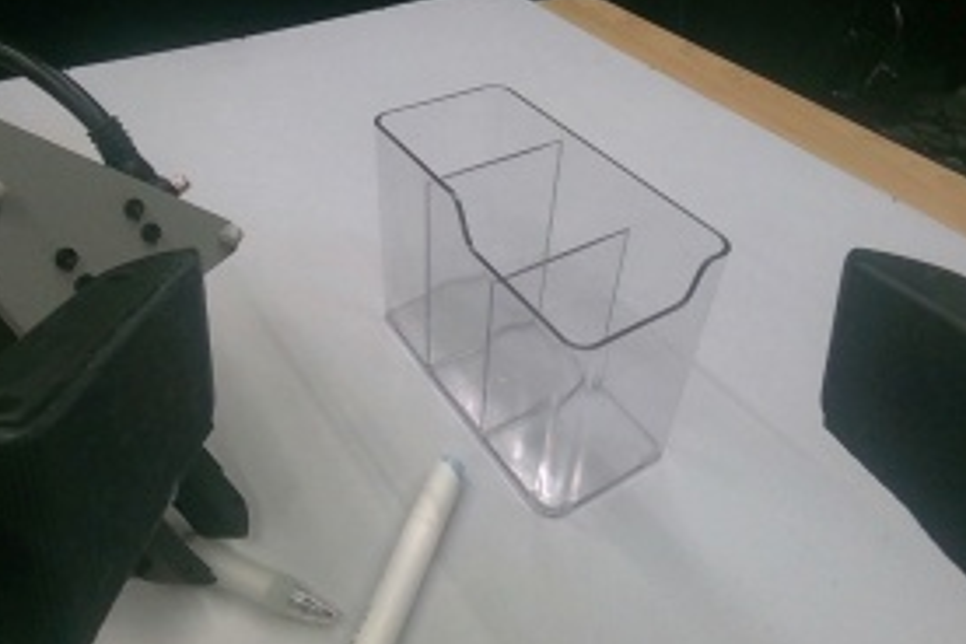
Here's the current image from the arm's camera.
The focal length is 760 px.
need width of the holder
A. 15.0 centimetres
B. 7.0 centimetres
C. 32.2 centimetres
A. 15.0 centimetres

